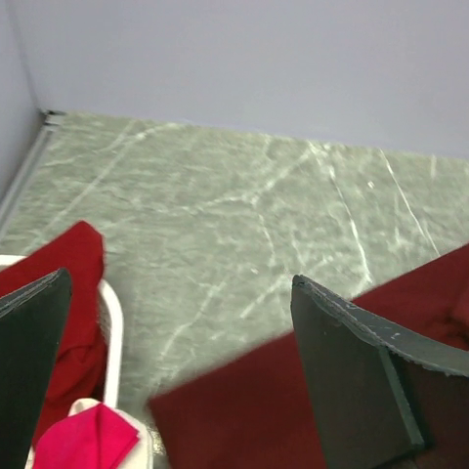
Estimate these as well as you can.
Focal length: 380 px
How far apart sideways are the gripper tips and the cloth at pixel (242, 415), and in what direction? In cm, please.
5.2 to the right

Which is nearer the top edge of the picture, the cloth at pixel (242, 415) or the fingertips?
the fingertips

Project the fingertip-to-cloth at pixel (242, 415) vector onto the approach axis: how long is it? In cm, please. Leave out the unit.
2.2

